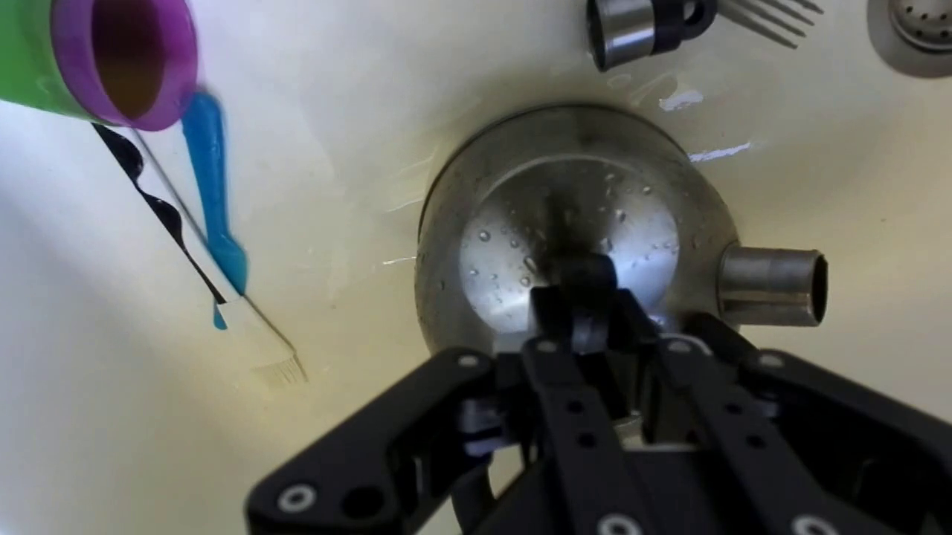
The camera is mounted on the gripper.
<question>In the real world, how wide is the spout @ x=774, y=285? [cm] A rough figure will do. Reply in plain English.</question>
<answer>Somewhere near 4 centimeters.</answer>
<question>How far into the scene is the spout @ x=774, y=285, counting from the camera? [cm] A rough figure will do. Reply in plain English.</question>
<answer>The depth is 21 centimeters.</answer>
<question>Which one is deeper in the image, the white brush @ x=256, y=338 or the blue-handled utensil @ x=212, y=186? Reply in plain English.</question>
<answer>That would be the white brush.</answer>
